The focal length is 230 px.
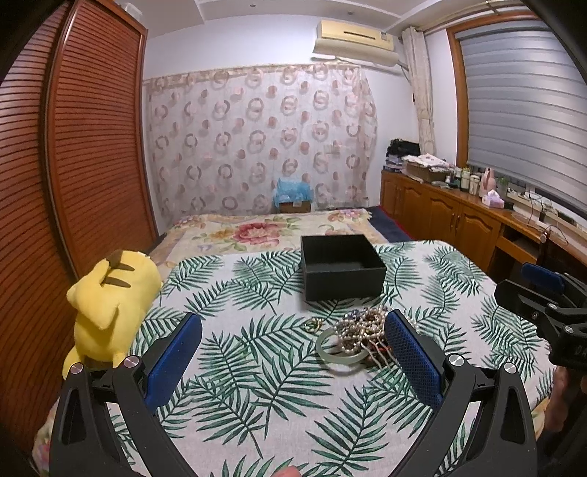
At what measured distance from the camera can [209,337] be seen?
0.288 metres

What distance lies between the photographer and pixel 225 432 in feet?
0.544

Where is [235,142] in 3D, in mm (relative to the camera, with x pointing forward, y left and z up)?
(1922, 551, 1021)

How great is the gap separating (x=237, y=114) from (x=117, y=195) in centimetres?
144.4

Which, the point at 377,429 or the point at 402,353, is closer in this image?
the point at 402,353

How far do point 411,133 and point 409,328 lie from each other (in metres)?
2.686

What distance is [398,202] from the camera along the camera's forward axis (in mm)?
2022

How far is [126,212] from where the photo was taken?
90.7 centimetres

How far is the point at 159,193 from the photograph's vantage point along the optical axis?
1.985 metres

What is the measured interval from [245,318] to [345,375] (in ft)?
0.550

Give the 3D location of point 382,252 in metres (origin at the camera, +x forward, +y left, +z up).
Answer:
(0.485, -0.202, -0.005)

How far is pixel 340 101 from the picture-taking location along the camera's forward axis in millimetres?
1857

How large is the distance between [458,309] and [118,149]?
1.389 meters

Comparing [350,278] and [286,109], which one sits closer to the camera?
[350,278]

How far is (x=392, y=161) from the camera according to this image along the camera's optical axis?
208.5cm

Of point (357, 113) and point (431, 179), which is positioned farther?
point (357, 113)

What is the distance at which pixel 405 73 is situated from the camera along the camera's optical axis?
1.737 m

